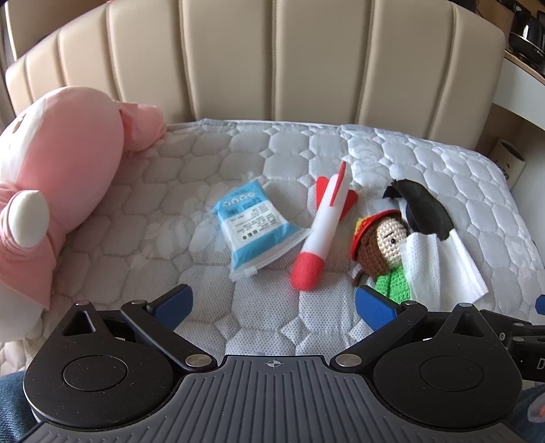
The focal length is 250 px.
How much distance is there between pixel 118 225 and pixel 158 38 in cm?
38.3

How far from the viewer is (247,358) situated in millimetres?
63

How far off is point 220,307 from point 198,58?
1.508ft

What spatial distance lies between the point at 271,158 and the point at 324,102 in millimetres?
194

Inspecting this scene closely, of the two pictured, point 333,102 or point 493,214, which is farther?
point 333,102

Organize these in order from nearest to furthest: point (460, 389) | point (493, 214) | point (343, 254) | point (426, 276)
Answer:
point (460, 389) < point (426, 276) < point (343, 254) < point (493, 214)

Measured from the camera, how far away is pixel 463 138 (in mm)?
476

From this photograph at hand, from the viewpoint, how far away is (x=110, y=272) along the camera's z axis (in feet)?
0.908

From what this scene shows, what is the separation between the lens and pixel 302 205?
34.3 cm

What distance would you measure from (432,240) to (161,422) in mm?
288

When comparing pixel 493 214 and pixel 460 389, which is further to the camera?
pixel 493 214

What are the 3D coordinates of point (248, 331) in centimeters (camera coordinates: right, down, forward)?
(-2.6, 10.5, 24.1)

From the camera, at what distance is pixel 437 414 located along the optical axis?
0.036 metres

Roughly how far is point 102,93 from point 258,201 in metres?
0.299

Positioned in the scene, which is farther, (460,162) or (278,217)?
(460,162)

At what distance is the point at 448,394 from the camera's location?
0.041 meters

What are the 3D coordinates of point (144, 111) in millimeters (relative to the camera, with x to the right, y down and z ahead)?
(-242, -214, 395)

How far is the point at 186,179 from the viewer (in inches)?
14.98

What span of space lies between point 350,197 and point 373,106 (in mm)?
262

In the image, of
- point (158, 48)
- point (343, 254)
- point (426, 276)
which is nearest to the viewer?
point (426, 276)

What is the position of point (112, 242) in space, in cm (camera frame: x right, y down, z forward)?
(-22.8, 2.3, 30.5)

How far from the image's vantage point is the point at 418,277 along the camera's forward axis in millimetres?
224

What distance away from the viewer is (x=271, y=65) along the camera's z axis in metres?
0.424
